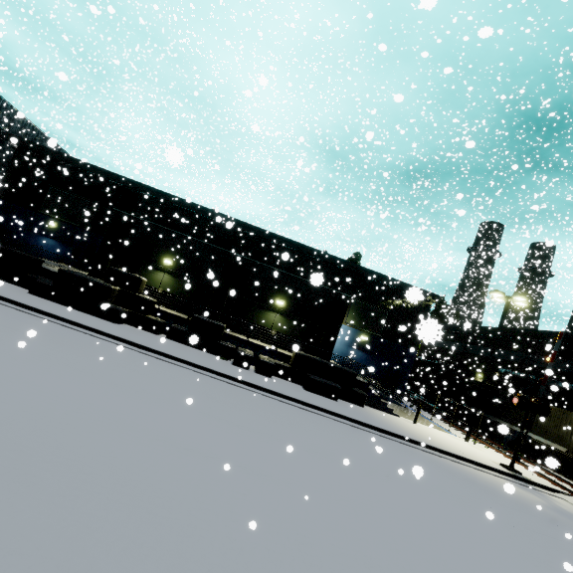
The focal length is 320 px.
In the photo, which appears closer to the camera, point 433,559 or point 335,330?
point 433,559

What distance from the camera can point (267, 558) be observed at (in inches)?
186

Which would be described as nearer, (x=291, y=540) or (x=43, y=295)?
(x=291, y=540)

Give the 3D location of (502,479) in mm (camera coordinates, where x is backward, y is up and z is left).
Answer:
(-15105, -9157, -10167)

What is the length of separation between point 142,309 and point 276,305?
8.41 metres

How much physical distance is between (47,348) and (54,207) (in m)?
24.6

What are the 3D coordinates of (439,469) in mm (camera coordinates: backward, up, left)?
(-13007, -7479, -6206)

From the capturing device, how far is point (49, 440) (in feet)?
18.4

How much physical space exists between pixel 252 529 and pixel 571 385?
31.1 metres

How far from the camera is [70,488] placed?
182 inches

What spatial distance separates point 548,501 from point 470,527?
9243 mm

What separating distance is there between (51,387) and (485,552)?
1112cm

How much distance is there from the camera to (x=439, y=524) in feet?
26.3

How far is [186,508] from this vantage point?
5.15 metres

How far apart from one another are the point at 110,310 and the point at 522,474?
2349 centimetres

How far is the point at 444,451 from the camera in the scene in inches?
612

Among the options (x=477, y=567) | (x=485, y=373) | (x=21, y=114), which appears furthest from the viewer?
(x=485, y=373)

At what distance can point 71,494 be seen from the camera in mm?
4526

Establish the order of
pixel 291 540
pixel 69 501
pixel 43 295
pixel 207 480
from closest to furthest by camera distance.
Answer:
pixel 69 501, pixel 291 540, pixel 207 480, pixel 43 295

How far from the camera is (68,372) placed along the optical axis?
890 cm

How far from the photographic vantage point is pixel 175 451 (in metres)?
6.83

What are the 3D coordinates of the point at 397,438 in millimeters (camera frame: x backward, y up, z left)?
(-15345, -7353, -5321)

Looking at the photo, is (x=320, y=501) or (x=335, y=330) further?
(x=335, y=330)
